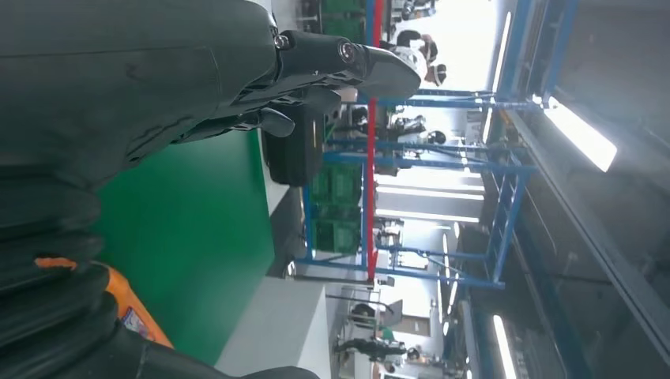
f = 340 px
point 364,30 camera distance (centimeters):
227.9
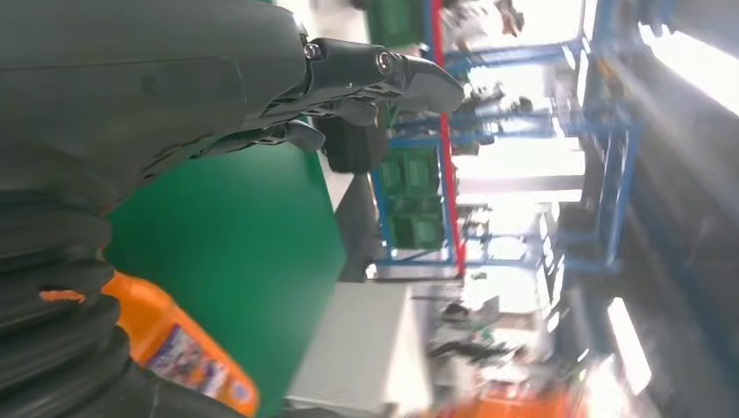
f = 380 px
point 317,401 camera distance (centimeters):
133.7
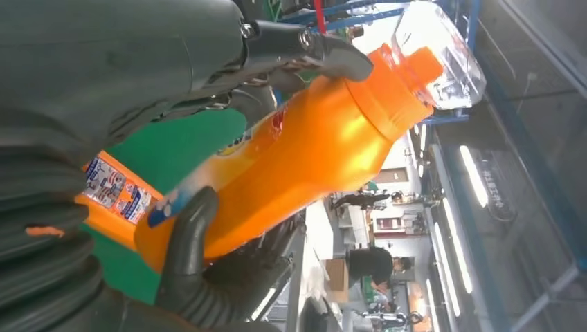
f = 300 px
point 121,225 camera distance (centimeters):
36.0
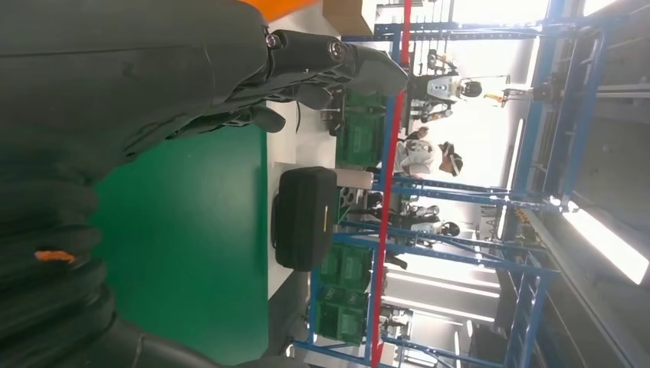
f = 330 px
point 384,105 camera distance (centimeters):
237.4
